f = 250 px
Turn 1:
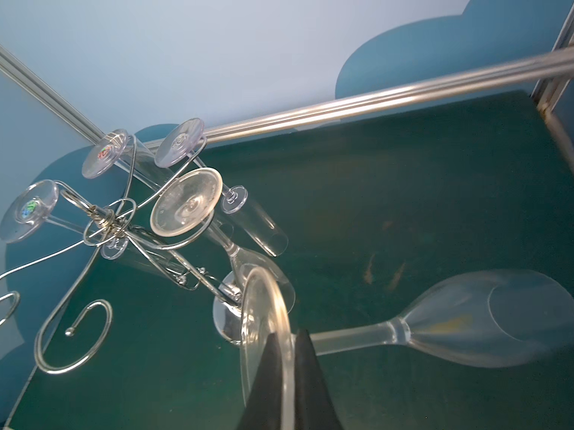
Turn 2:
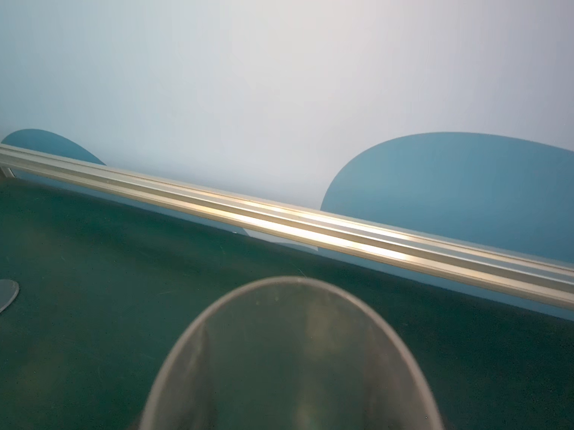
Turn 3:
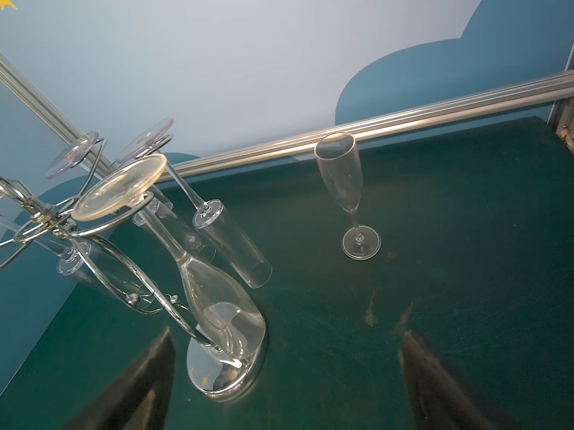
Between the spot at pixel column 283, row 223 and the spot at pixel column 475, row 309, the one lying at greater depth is the spot at pixel column 283, row 223.
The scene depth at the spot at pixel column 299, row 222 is 550 millimeters.
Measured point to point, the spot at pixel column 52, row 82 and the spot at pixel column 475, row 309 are 1030 millimeters apart.
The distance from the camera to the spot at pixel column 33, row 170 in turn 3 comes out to 689 millimeters.
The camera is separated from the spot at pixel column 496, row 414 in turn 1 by 339 millimeters.
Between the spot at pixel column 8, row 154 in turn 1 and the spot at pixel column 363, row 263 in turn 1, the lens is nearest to the spot at pixel column 363, row 263 in turn 1.
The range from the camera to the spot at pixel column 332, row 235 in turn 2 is 320 millimeters.
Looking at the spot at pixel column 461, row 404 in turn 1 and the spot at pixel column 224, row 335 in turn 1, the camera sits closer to the spot at pixel column 461, row 404 in turn 1.
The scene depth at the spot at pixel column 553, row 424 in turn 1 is 320 millimeters.
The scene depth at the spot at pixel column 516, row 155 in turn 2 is 249 millimeters.
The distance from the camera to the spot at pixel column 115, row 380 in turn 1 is 543 millimeters.
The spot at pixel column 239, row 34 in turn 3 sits 482 millimeters from the camera.
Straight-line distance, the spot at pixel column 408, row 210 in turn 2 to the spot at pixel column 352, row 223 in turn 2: 68 millimeters.
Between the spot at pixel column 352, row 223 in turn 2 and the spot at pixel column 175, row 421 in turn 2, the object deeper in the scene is the spot at pixel column 352, row 223 in turn 2.
